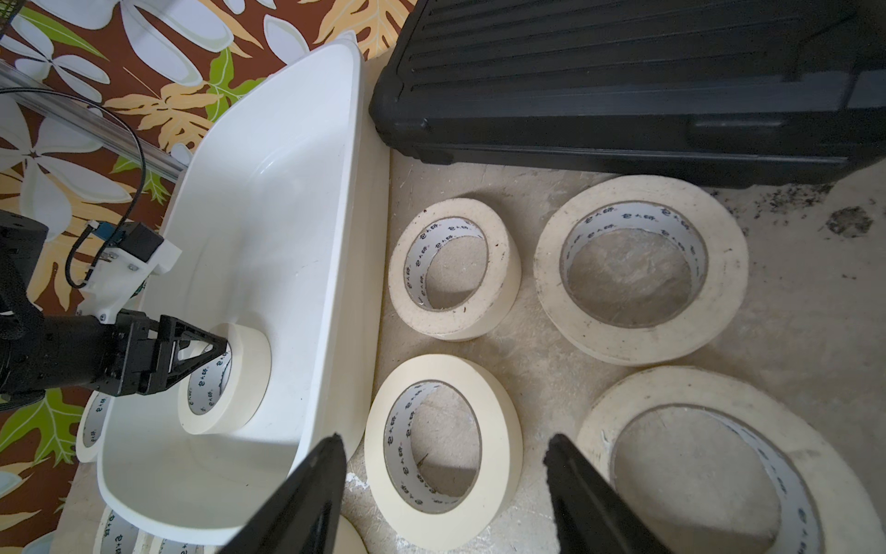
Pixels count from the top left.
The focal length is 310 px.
If the art tape at pixel (x=758, y=420) tows the roll at pixel (x=457, y=218) behind it, which way is the pair heading in the image, right or left? Return JSON.
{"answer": "right"}
If this photo were flipped vertically, top to bottom, would the roll at pixel (x=457, y=218) be on the right or left side of the art tape at pixel (x=758, y=420)? Return JSON.
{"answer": "left"}
Which is nearer to bumping into the bottom border of the picture: the art tape at pixel (x=758, y=420) or the roll at pixel (x=457, y=218)? Return JSON.
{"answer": "the art tape"}
